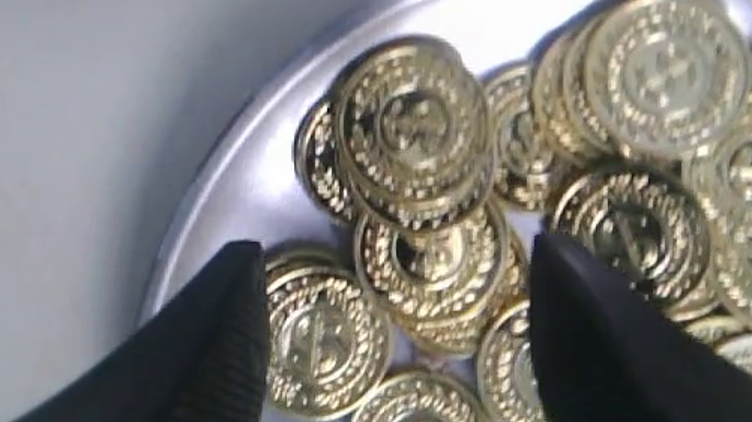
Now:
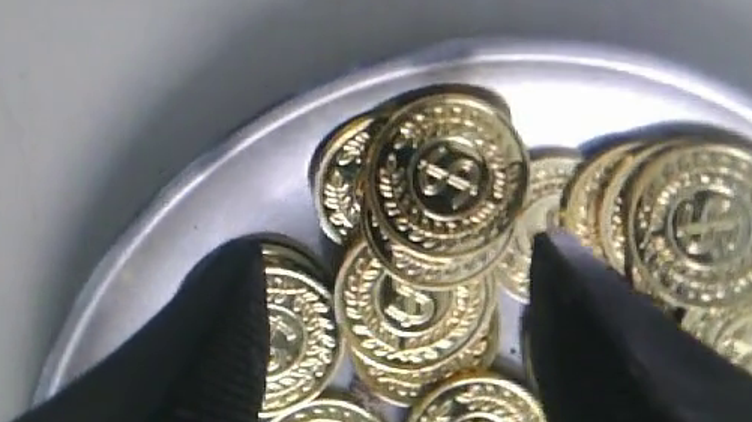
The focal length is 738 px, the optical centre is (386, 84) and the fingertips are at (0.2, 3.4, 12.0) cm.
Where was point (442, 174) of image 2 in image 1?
[407, 125]
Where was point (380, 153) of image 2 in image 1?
[344, 128]
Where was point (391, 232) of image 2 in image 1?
[383, 195]
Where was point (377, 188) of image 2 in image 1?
[355, 161]
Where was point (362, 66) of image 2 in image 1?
[300, 52]
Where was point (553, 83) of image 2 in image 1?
[477, 2]
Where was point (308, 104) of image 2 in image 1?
[266, 105]
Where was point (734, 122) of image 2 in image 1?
out of view
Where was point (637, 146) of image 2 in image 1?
[574, 31]
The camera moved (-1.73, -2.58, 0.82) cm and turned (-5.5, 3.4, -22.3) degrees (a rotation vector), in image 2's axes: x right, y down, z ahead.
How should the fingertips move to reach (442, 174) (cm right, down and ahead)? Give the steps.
In image 1: (407, 125)
Lens distortion: small
With the camera's turn undone = (407, 125) rotated by (5.5, -3.4, 22.3) degrees = (361, 52)
Parallax in y = 52 − 174 = -122 px
Pixels from centre = 52 − 84 = -32 px
Depth = (focal length × move down − pixels from centre × move ahead) ÷ parallax = (738 × (-2.58) − (-32) × 0.82) ÷ (-122) = (-1904.04 − (-26.24)) ÷ (-122) = -1877.8 ÷ (-122) = 15.4 cm
Right of the camera = (x − centre x) × depth ÷ focal length = (442 − 386) × 15.4 ÷ 738 = 1.2 cm
Down from the camera = (y − centre y) × depth ÷ focal length = (174 − 84) × 15.4 ÷ 738 = 1.9 cm
From the fingertips = (right, down, depth) − fingertips = (1.2, 1.9, 15.4) − (0.2, 3.4, 12.0) = (1.0, -1.5, 3.4) cm
Would the fingertips close on that exact spot? no
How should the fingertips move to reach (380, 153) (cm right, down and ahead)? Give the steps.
In image 1: (344, 128)
Lens distortion: small
With the camera's turn undone = (344, 128) rotated by (5.5, -3.4, 22.3) degrees = (301, 31)
Parallax in y = 31 − 153 = -122 px
Pixels from centre = 31 − 84 = -53 px
Depth = (focal length × move down − pixels from centre × move ahead) ÷ parallax = (738 × (-2.58) − (-53) × 0.82) ÷ (-122) = (-1904.04 − (-43.46)) ÷ (-122) = -1860.58 ÷ (-122) = 15.3 cm
Right of the camera = (x − centre x) × depth ÷ focal length = (380 − 386) × 15.3 ÷ 738 = -0.1 cm
Down from the camera = (y − centre y) × depth ÷ focal length = (153 − 84) × 15.3 ÷ 738 = 1.4 cm
From the fingertips = (right, down, depth) − fingertips = (-0.1, 1.4, 15.3) − (0.2, 3.4, 12.0) = (-0.3, -2.0, 3.3) cm
Would the fingertips close on that exact spot? no
